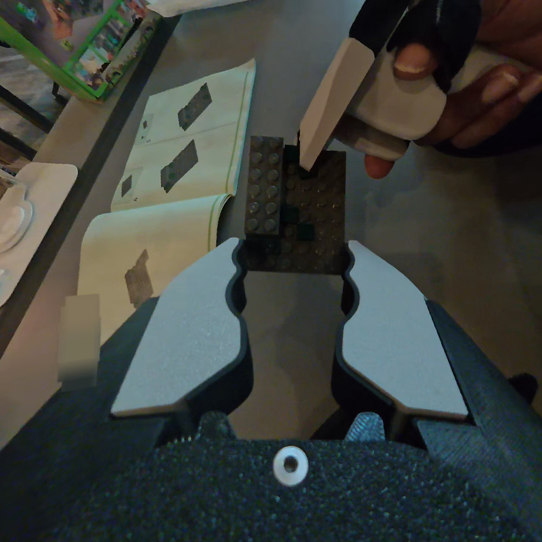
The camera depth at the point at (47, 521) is 0.05 metres.
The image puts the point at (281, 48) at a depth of 0.36 metres.
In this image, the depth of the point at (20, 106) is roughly 1.62 metres.
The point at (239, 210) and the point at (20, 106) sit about 1.99 metres from each other.
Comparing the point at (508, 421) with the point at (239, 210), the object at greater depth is the point at (239, 210).
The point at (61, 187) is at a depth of 0.46 metres.
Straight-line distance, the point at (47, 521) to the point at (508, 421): 0.08 metres.
